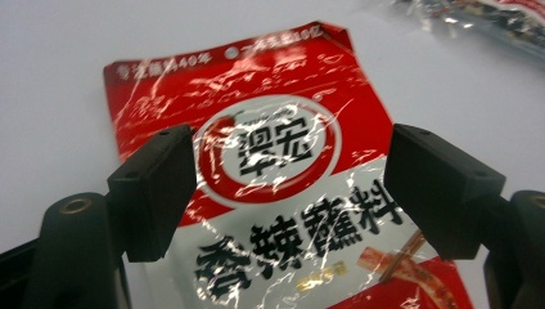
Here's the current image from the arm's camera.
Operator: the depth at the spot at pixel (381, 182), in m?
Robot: From the lens, the spot at pixel (381, 182) is about 0.156 meters away.
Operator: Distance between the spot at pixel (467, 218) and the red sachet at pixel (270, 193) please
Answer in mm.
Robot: The estimated distance from the red sachet at pixel (270, 193) to the spot at pixel (467, 218) is 89 millimeters.
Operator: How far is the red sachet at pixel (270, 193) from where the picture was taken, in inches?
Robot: In this image, the depth of the red sachet at pixel (270, 193) is roughly 5.8 inches.
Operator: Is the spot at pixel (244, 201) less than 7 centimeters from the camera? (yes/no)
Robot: no
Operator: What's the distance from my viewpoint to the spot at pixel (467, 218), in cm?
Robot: From where the picture was taken, the spot at pixel (467, 218) is about 7.5 centimeters away.
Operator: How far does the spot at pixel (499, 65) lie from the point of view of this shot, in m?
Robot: Looking through the camera, the spot at pixel (499, 65) is about 0.205 meters away.
